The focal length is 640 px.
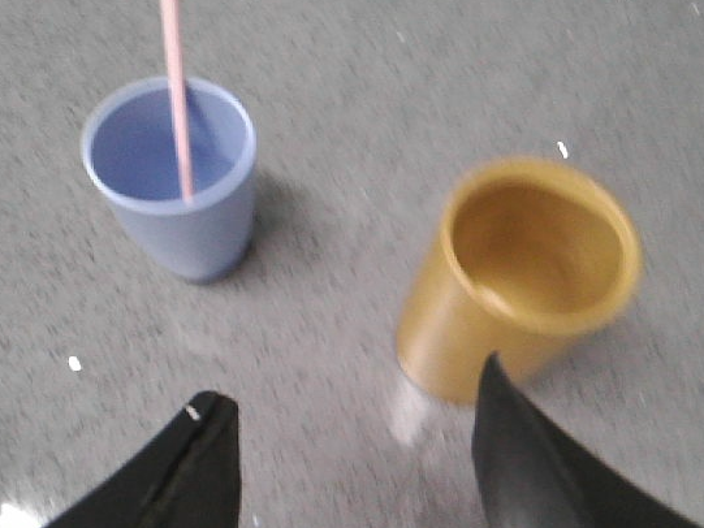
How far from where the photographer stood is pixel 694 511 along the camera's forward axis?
0.349 metres

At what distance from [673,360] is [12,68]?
0.476 m

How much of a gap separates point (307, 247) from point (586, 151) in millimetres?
212

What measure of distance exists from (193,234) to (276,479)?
13.5 centimetres

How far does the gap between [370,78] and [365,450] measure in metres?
0.268

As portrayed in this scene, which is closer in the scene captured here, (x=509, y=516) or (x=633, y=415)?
(x=509, y=516)

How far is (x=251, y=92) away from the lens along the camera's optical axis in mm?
457

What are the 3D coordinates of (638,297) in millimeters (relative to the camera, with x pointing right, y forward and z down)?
(179, 407, 21)

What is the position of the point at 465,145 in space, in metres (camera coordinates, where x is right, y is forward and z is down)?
(0.079, 0.451, -0.084)

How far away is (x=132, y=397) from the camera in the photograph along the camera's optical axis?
35.1 centimetres

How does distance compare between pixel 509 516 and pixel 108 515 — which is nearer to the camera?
pixel 108 515

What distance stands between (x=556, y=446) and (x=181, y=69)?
0.274 m

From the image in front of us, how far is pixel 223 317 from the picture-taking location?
0.376 metres

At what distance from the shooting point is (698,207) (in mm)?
442

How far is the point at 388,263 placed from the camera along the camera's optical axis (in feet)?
1.320

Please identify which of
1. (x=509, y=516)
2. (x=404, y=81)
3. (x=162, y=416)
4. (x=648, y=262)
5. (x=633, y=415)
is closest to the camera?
(x=509, y=516)

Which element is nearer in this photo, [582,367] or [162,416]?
[162,416]

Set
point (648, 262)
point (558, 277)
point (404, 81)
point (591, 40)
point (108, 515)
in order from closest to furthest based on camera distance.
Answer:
point (108, 515) < point (558, 277) < point (648, 262) < point (404, 81) < point (591, 40)

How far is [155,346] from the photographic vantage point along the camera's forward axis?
365mm

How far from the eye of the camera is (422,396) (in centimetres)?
36.5

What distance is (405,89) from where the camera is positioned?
47.1 centimetres

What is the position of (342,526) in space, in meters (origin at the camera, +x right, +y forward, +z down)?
(-0.005, 0.330, 0.134)

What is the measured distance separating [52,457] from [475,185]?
254 mm
